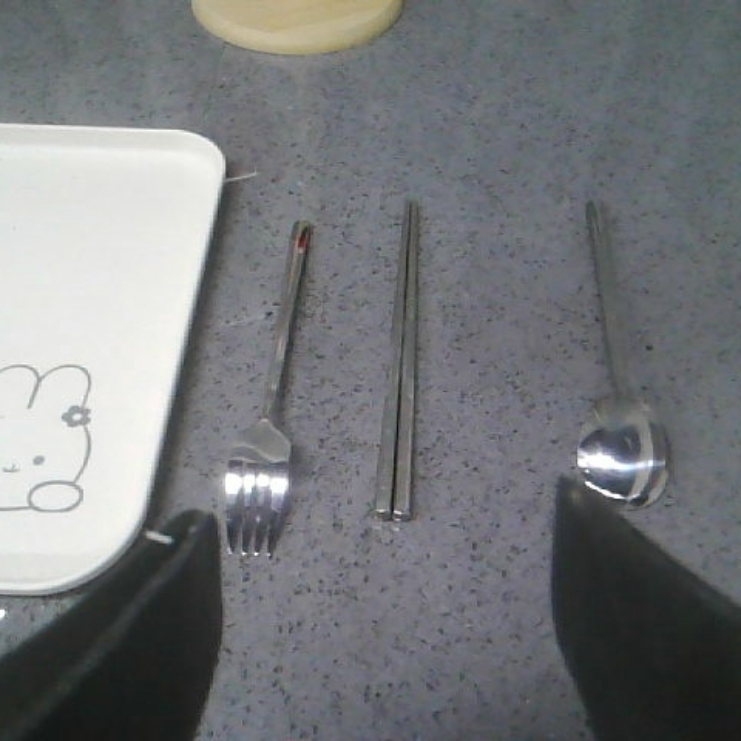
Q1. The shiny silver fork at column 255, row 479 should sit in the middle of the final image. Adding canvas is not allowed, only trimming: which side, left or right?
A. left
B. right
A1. B

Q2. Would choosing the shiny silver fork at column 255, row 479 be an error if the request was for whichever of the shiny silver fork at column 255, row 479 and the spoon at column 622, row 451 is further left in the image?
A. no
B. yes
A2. A

